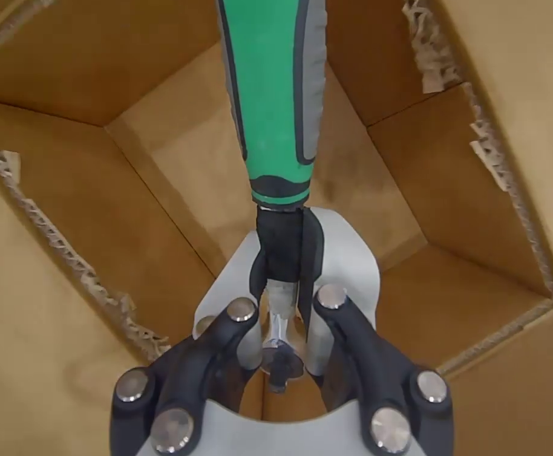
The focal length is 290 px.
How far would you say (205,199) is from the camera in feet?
1.010

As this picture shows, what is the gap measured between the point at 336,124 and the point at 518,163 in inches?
6.96

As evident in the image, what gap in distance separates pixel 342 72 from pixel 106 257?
0.244m

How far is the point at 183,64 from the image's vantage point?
272 mm

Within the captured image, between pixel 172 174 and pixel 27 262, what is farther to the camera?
pixel 172 174

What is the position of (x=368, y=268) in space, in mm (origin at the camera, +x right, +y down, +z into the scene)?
(30, 15, 97)

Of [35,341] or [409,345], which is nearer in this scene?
[35,341]

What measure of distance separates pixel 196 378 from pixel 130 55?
23.7 cm

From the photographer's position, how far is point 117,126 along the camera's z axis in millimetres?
292

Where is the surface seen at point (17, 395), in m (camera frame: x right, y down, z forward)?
(-0.140, 0.091, 0.161)

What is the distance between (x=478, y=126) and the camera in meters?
0.145

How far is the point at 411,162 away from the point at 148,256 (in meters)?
0.230

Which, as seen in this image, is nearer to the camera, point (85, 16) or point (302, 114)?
point (302, 114)

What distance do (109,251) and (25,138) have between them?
8.8cm

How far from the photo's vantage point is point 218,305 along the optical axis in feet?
0.306

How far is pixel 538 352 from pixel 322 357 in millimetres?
160

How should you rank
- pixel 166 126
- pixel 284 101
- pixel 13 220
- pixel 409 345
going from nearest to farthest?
pixel 284 101 < pixel 13 220 < pixel 409 345 < pixel 166 126

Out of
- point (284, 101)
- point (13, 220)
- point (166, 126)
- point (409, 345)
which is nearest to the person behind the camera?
point (284, 101)

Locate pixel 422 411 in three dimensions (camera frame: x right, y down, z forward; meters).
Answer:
(0.032, 0.041, 0.063)

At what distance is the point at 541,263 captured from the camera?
0.532 ft

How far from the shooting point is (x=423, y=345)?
0.682 ft

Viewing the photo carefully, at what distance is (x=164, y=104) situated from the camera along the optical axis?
0.941 ft

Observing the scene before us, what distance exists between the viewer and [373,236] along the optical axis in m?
0.316
